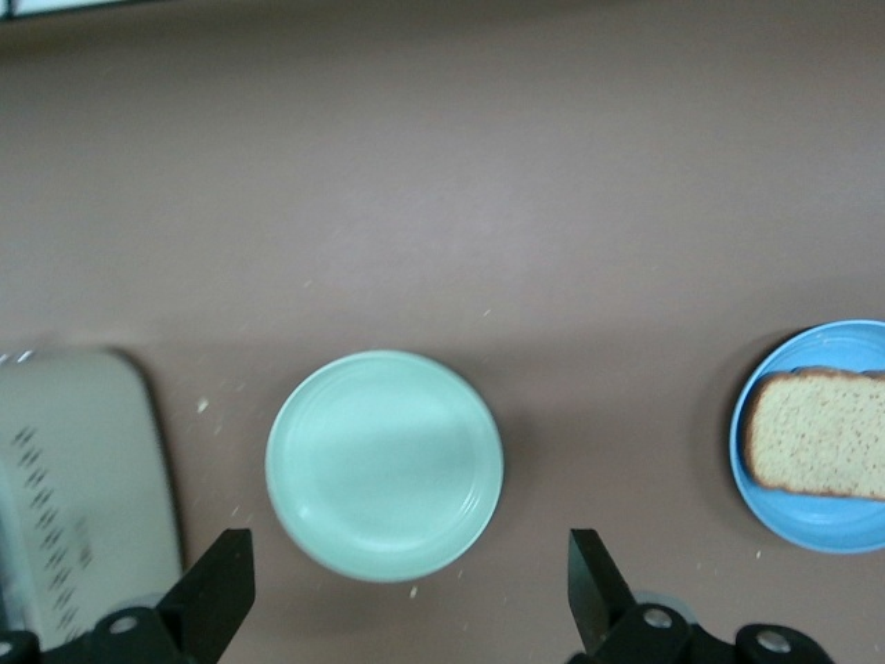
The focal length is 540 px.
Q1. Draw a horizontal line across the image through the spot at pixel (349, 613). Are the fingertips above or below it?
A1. In the image, the fingertips are above the spot at pixel (349, 613).

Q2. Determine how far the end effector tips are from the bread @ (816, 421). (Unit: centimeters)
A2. The bread @ (816, 421) sits 42.5 centimeters from the gripper's fingertips.

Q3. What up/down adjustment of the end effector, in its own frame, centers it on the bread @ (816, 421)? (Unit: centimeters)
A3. In the tool frame, the vertical correction needed to align with the bread @ (816, 421) is 3.2 centimeters down.

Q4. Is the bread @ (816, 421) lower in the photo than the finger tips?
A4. No.

